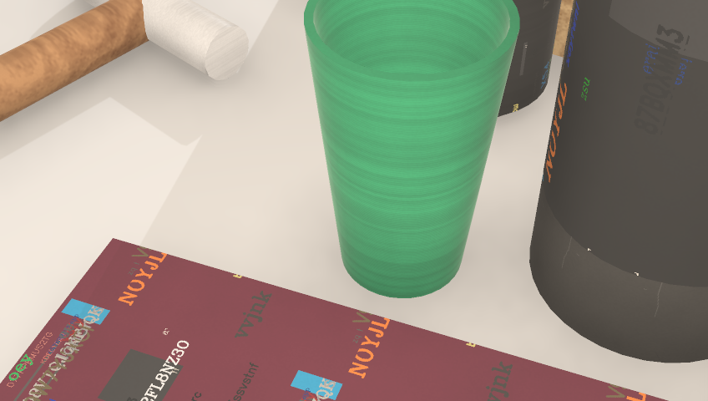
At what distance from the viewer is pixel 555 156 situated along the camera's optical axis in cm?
31.4

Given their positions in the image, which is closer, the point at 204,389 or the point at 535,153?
the point at 204,389

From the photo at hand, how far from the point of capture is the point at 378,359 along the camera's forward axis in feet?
1.03

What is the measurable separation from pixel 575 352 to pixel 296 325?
9.7cm

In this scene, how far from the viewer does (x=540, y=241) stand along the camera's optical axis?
0.34m

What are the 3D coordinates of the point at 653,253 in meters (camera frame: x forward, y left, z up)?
(0.296, -0.092, -0.016)

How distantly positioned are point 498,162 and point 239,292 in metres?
0.13

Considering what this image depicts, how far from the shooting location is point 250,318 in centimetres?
32.7

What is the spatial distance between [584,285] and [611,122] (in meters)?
0.07

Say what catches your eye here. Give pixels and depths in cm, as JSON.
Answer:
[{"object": "cup", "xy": [407, 128], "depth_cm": 28.4}]

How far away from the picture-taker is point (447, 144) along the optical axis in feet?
0.96

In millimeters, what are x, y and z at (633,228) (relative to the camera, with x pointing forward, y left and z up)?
(293, -86, -9)

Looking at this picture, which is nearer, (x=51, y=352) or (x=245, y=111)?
(x=51, y=352)

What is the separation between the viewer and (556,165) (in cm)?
31.5

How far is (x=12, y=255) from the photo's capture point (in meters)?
0.37

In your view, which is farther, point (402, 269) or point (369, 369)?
point (402, 269)

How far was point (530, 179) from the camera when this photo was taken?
396 millimetres

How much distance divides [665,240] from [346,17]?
4.89 inches
